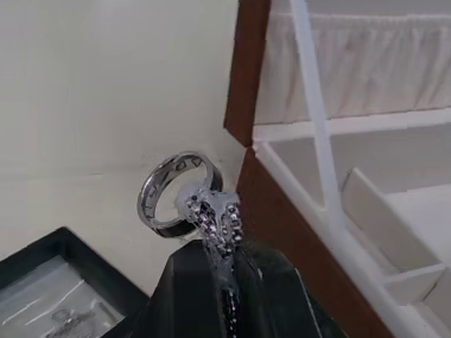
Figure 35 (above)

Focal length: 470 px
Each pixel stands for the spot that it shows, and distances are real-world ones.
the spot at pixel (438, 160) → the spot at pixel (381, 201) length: 2.7 inches.
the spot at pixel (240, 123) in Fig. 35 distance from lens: 9.9 inches.
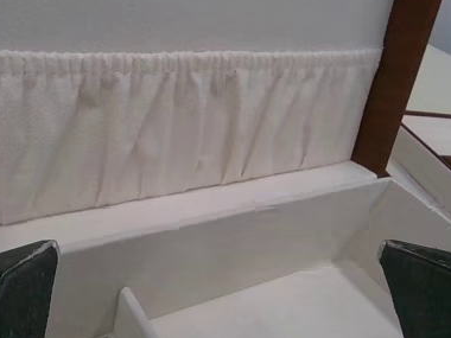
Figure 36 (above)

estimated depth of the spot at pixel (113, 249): 6.2 inches.
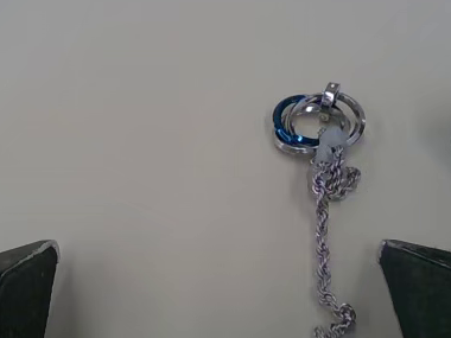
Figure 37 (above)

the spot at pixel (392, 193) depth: 4.5 inches.
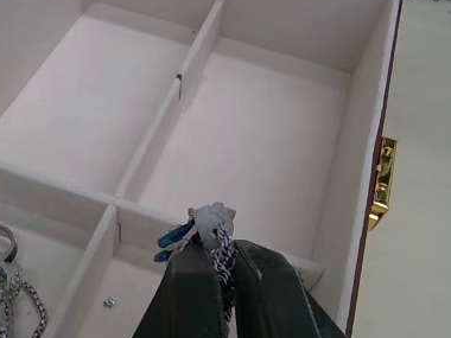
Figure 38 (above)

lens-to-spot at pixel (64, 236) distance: 6.9 inches.
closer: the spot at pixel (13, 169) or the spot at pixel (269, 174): The spot at pixel (13, 169).
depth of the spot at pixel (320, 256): 6.8 inches.
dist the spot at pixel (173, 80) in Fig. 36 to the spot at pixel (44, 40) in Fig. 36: 1.9 inches.
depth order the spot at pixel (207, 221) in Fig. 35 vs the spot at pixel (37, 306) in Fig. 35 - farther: The spot at pixel (37, 306) in Fig. 35.
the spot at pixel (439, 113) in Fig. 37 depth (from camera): 5.3 inches.
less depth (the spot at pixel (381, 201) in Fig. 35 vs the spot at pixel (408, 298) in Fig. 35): The spot at pixel (408, 298) in Fig. 35.
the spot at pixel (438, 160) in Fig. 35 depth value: 12.4 inches.
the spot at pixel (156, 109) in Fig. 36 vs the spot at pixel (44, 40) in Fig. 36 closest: The spot at pixel (44, 40) in Fig. 36.
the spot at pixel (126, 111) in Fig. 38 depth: 8.8 inches.
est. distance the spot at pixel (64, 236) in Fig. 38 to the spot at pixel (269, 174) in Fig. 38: 3.7 inches.
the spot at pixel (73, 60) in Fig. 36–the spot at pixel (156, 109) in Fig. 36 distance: 1.4 inches.
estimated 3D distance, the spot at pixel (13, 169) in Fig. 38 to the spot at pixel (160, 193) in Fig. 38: 2.4 inches.
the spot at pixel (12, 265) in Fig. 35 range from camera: 8.0 inches.
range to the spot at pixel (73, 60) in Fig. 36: 6.0 inches.
